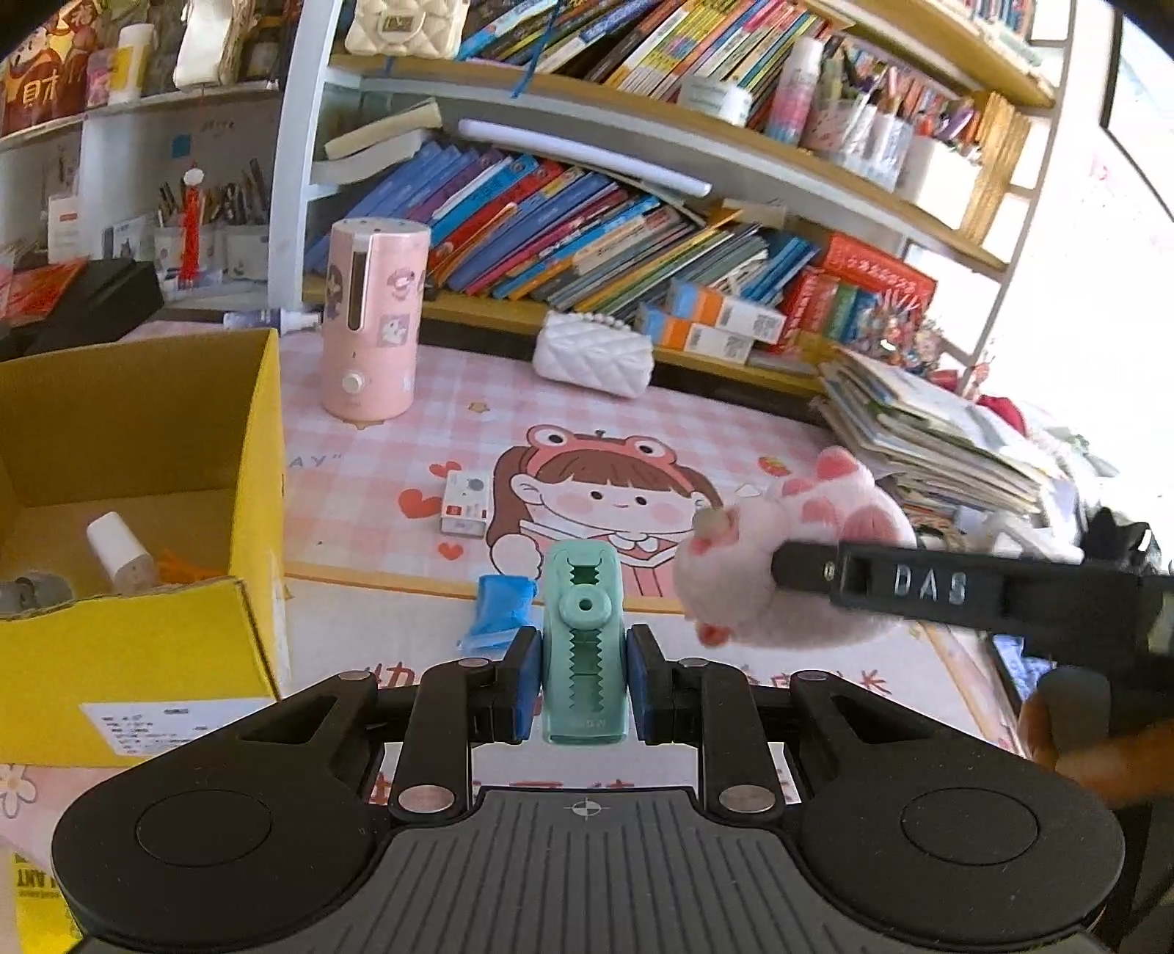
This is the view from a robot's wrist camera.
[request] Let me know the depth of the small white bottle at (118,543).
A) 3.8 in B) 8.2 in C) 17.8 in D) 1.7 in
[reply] B) 8.2 in
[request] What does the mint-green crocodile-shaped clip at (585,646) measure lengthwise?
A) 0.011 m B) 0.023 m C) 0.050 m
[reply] C) 0.050 m
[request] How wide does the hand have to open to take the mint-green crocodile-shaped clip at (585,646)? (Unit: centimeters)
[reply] 1.8 cm
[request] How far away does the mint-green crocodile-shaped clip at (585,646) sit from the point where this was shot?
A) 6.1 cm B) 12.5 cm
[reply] B) 12.5 cm
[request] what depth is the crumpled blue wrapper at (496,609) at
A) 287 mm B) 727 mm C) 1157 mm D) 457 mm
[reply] A) 287 mm
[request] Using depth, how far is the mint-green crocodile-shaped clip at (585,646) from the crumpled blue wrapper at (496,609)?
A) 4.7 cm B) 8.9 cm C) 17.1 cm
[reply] C) 17.1 cm
